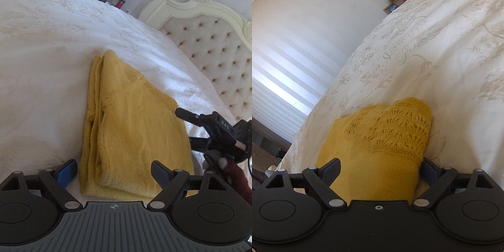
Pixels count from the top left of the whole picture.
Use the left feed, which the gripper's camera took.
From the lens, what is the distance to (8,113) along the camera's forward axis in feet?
0.351

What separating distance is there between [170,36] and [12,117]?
1.549 metres

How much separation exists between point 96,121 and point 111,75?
8.4 cm

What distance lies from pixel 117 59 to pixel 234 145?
0.875 feet

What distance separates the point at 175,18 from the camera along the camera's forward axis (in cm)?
110.5

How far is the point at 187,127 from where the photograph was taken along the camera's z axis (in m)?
0.388

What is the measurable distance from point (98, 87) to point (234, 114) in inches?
64.72

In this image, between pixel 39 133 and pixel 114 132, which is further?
pixel 114 132

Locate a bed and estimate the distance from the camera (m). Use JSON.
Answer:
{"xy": [18, 81], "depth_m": 0.130}

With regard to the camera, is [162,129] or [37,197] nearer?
[37,197]

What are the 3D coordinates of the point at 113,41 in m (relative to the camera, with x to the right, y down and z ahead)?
(-0.031, -0.236, 0.355)

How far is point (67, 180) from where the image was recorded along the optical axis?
10.4 cm

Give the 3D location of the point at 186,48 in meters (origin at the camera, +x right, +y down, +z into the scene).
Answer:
(0.621, -0.780, 1.211)

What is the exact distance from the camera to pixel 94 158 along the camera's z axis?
134 millimetres

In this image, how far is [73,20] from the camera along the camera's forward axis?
0.961 feet

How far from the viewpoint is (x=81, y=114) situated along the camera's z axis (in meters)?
0.170

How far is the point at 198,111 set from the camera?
0.545 meters
